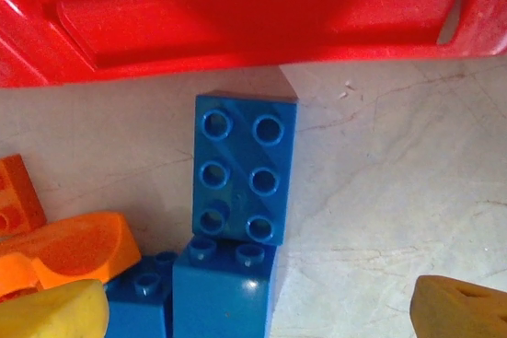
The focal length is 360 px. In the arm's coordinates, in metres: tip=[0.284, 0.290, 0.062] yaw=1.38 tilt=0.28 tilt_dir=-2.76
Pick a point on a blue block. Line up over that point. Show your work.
Blue block: at (224, 312)
Where the gripper would land: (269, 254)
Error right in the picture: about -0.014 m
Error up in the picture: about -0.019 m
Picture right, in the arm's axes = (cos(yaw), sin(yaw)) = (cos(1.38), sin(1.38)) = (0.190, 0.982)
Picture up, in the arm's axes = (-sin(yaw), cos(yaw)) = (-0.982, 0.190)
Move = error right * picture right + error up * picture up = -0.014 * (0.190, 0.982) + (-0.019) * (-0.982, 0.190) = (0.016, -0.017) m
Goal = tip + move = (0.284, 0.290) + (0.016, -0.017) = (0.300, 0.273) m
Distance to move = sqrt(0.016^2 + (-0.017)^2) = 0.023 m
Already lined up (within 0.02 m)? 0.023 >= 0.02, so no
